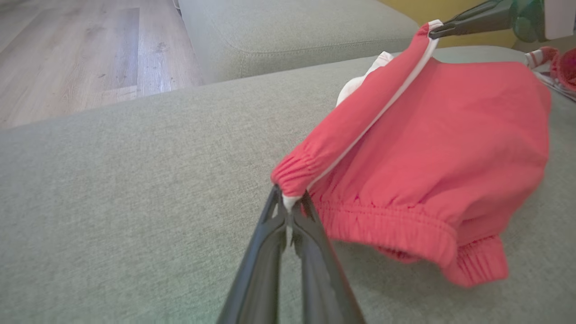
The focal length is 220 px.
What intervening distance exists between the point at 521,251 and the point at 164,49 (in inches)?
56.95

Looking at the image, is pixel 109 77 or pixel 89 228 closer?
pixel 89 228

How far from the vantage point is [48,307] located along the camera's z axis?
0.101 meters

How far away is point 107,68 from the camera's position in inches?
38.58

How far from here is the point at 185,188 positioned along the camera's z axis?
0.491 feet

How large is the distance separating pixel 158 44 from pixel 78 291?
143.5cm

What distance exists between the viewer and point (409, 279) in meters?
0.120

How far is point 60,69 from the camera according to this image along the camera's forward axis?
0.961 meters

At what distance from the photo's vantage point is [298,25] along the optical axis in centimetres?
45.5

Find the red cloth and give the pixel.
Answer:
(427,148)

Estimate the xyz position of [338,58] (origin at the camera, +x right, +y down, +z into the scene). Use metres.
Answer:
(0.109, -0.244, 0.469)

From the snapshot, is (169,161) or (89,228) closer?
(89,228)

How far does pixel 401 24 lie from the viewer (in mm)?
542

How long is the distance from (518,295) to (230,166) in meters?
0.195

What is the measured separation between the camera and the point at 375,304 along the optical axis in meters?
0.111

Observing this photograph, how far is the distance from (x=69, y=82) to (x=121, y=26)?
0.675 m

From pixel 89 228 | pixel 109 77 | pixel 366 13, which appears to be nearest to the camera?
pixel 89 228

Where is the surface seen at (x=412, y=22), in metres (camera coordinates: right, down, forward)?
(0.339, -0.407, 0.581)
